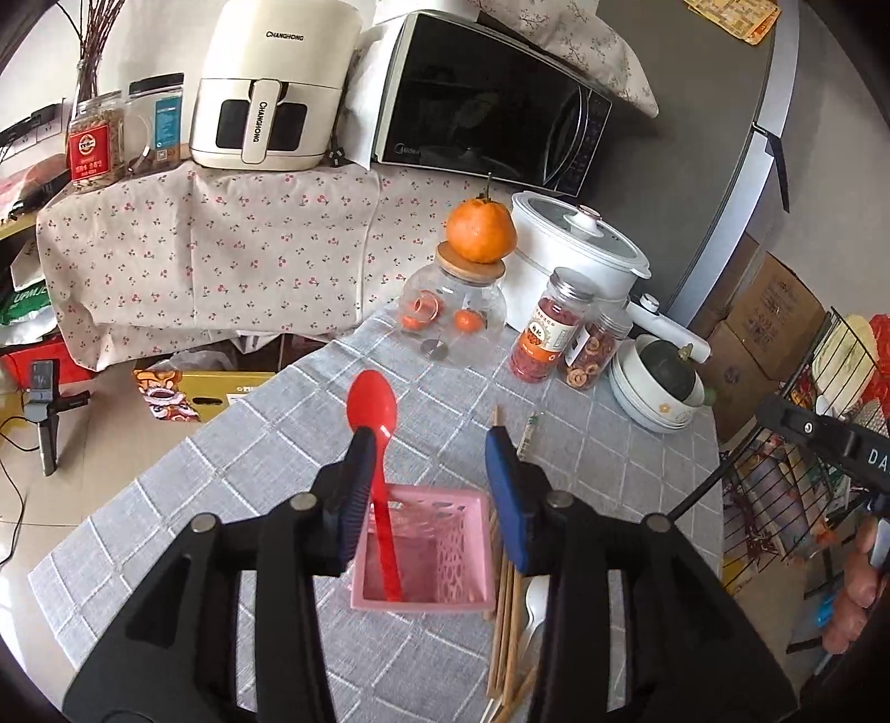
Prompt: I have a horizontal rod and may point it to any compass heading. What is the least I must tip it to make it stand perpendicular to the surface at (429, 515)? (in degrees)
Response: 1 deg

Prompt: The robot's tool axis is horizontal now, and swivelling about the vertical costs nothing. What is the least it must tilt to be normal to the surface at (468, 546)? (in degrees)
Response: 1 deg

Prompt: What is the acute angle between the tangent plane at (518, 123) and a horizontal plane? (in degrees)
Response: 88 deg

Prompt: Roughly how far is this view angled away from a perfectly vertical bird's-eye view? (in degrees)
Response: 48 deg

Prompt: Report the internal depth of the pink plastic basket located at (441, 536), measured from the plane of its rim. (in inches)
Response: 4 inches

